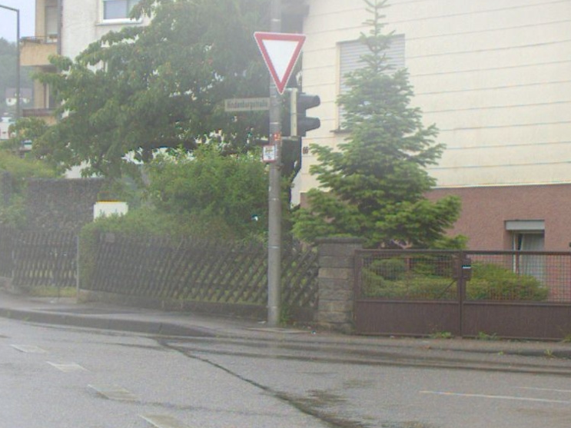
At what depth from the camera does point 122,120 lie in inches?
1640

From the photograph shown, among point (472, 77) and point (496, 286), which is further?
point (472, 77)

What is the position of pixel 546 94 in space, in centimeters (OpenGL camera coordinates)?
(338, 154, -3457)

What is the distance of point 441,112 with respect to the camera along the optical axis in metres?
36.5

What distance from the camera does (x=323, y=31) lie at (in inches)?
1551

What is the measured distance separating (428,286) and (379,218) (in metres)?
1.14

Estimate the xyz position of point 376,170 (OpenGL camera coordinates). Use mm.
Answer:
(1115, 535, -32505)

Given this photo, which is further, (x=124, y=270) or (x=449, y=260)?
(x=124, y=270)

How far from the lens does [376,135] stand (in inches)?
1272

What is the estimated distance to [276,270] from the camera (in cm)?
3251

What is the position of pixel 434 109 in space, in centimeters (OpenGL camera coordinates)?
(184, 128, -3268)

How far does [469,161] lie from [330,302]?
4.96 metres

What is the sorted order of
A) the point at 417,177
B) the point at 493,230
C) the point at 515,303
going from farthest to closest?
the point at 493,230 > the point at 417,177 > the point at 515,303

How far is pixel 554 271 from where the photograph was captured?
34.7 m

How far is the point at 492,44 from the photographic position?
35.6m

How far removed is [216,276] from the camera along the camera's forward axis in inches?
1315

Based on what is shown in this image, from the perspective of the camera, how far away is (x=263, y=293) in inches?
1291

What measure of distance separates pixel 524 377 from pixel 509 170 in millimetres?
11824

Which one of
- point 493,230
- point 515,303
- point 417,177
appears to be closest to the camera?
point 515,303

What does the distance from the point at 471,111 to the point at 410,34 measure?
3.52 meters

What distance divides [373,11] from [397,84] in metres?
5.75

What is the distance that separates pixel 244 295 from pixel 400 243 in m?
2.19
